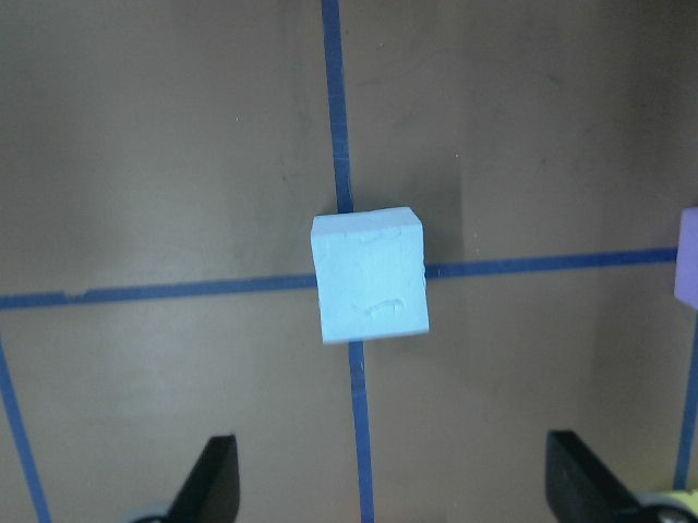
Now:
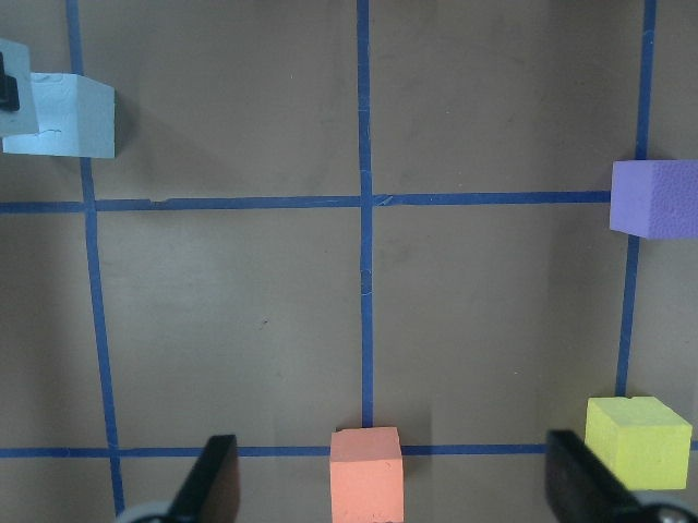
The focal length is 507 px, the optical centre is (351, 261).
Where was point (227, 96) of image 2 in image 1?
[150, 149]
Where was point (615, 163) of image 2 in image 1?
[686, 211]
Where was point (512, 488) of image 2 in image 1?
out of view
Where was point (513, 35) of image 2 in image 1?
[546, 43]
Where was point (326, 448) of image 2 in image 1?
out of view
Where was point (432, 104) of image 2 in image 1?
[435, 145]
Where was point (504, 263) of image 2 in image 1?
[536, 345]
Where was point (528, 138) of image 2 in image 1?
[568, 185]
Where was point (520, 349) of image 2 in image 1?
hidden
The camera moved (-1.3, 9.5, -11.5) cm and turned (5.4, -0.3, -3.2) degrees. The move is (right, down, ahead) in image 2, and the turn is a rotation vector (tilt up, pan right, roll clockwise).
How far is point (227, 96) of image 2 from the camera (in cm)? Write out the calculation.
Match in image 1: (150, 149)
Lens distortion: small
Without the rotation = (150, 149) rotated by (-5.4, 0.3, 3.2) degrees = (162, 188)
Disparity in y = 188 - 96 = 92 px
Pixels from centre = 188 - 261 = -73 px
Depth = (focal length × move down - pixels from centre × move ahead) / disparity = (507 × 9.5 - (-73) × (-11.5)) / 92 = (4816.5 - 839.5) / 92 = 3977 / 92 = 43.2 cm
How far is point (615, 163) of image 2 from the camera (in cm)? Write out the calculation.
Match in image 1: (686, 211)
Lens distortion: small
Without the rotation = (686, 211) rotated by (-5.4, 0.3, 3.2) degrees = (690, 278)
Disparity in y = 278 - 163 = 115 px
Pixels from centre = 278 - 261 = 17 px
Depth = (focal length × move down - pixels from centre × move ahead) / disparity = (507 × 9.5 - 17 × (-11.5)) / 115 = (4816.5 - (-195.5)) / 115 = 5012 / 115 = 43.6 cm
